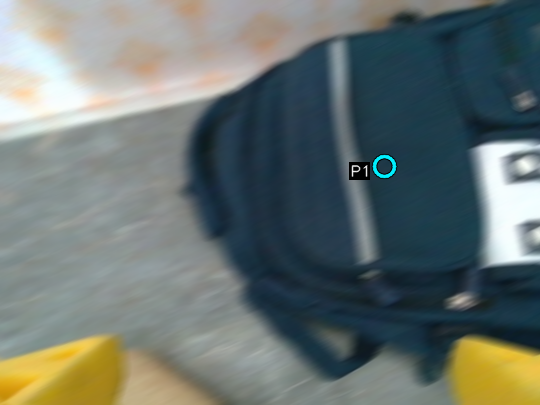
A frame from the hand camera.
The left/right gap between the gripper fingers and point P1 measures 8.1 cm to the right.
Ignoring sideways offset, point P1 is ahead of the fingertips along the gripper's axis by 21.9 cm.
